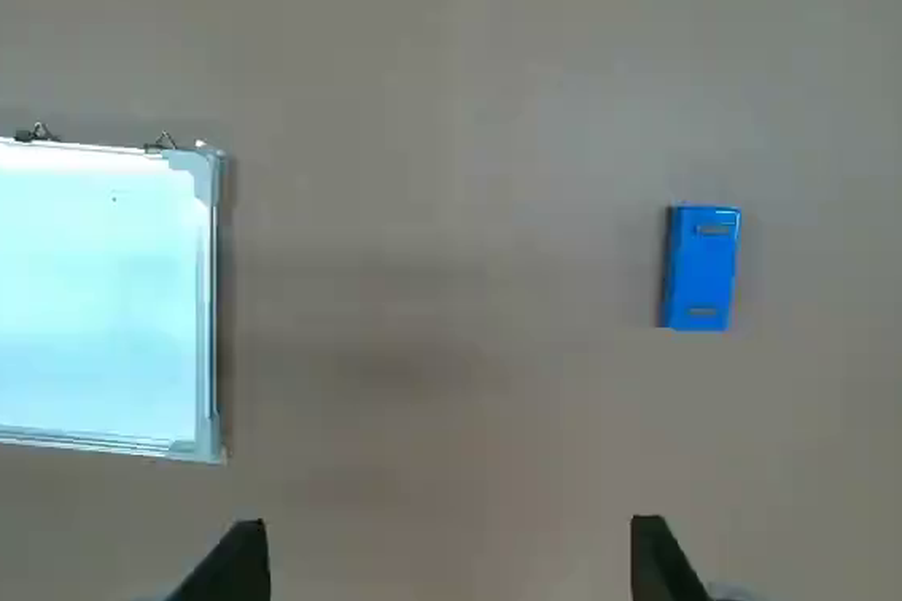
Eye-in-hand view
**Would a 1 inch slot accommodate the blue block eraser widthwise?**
no

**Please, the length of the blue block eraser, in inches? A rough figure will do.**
4

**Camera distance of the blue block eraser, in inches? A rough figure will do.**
21

